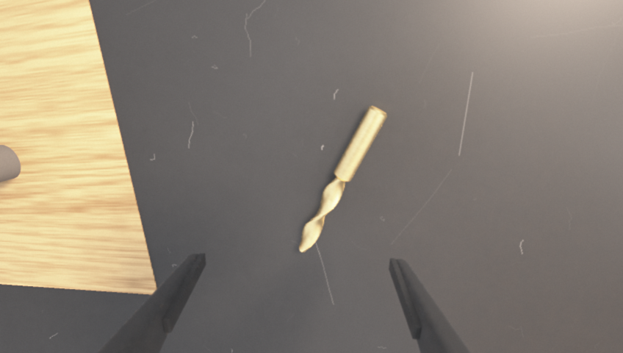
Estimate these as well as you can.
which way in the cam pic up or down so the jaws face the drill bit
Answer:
up
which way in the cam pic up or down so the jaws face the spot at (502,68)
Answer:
up
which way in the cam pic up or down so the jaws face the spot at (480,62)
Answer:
up
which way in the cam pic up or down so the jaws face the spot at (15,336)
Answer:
down
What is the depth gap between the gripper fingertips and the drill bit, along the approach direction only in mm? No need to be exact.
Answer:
58
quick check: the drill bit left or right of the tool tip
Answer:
right
